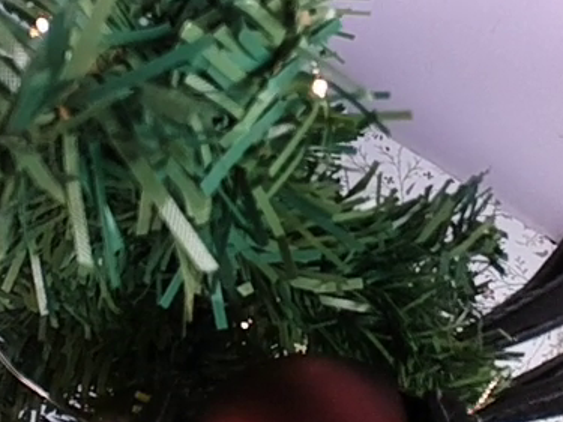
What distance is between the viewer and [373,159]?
64.1 cm

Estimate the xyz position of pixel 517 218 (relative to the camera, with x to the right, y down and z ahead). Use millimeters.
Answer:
(313, 15, 633)

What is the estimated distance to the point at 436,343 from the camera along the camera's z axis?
0.109 m

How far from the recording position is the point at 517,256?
58.9 centimetres

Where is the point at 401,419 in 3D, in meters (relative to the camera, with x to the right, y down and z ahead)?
(0.020, 0.036, 0.080)

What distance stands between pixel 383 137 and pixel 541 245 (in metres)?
0.259

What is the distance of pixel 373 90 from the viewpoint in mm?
713

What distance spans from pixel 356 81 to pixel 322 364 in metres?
0.679

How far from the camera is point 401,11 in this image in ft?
2.028

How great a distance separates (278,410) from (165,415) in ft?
0.080

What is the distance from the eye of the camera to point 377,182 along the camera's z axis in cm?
61.4

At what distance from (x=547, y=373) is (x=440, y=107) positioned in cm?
61.0

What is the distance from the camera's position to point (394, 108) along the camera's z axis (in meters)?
0.710

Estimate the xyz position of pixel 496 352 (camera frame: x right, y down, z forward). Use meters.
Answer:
(0.048, 0.033, 0.107)

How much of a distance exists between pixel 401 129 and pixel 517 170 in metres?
0.178

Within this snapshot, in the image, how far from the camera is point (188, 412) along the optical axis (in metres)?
0.092

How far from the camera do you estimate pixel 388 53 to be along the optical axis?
0.666 m
